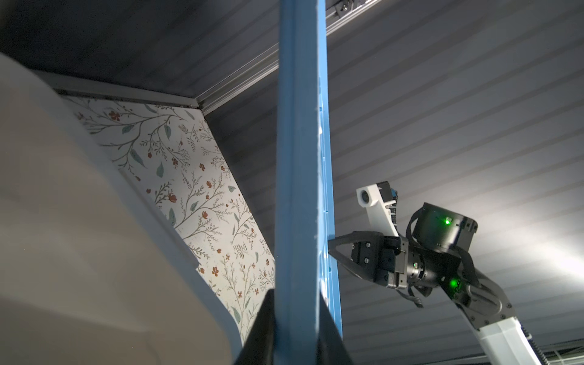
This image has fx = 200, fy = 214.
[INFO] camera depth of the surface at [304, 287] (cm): 6.5
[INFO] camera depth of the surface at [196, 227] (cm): 38.8
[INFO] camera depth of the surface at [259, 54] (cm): 50.9
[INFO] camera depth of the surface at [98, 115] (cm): 29.7
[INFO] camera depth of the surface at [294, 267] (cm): 6.5
